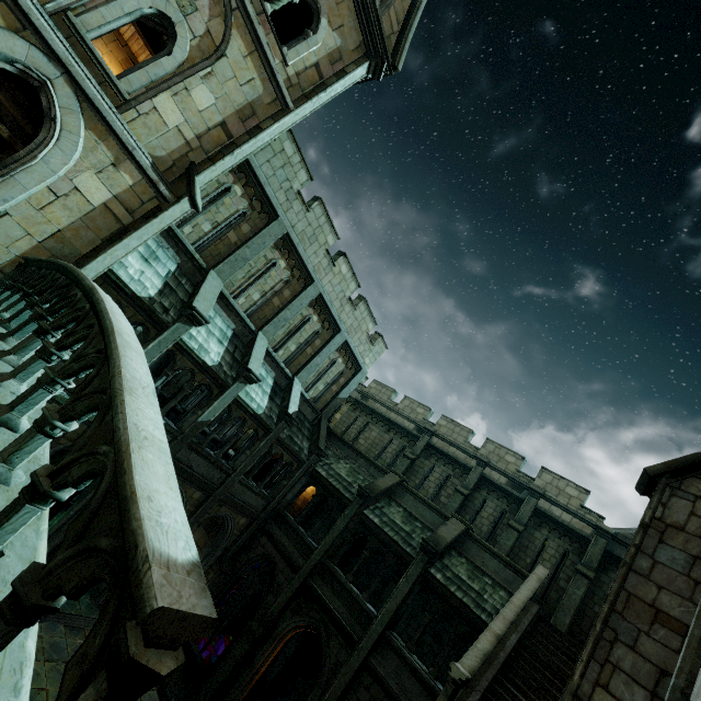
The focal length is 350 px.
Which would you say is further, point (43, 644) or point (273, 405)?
point (273, 405)

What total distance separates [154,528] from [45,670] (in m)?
13.4

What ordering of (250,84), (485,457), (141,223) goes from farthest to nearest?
(485,457) > (250,84) > (141,223)

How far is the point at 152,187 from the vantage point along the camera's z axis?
8469mm

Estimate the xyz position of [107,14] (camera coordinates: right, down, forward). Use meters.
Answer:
(-5.01, -6.94, 7.24)

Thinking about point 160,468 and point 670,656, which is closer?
point 160,468

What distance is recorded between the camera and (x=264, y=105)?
32.2 feet

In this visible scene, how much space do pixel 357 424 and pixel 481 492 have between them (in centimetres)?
887

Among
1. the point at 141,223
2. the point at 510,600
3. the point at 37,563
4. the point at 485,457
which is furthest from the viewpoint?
the point at 485,457

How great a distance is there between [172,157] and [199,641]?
1816cm

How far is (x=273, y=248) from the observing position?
14.1 m

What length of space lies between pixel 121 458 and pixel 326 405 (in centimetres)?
1755

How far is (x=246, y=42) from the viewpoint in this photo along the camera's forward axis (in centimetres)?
904

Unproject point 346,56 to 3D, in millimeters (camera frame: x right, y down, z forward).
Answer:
(-120, -9230, 11000)

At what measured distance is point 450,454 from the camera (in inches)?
791

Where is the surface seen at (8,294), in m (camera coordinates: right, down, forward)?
(-5.98, -0.99, 6.12)

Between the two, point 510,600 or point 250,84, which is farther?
point 510,600

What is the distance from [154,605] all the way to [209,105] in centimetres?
1090

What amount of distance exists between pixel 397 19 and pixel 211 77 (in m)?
6.87

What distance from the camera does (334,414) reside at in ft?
83.3

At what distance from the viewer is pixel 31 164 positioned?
275 inches

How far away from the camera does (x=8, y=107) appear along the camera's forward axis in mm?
6629

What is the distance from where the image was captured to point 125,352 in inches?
109
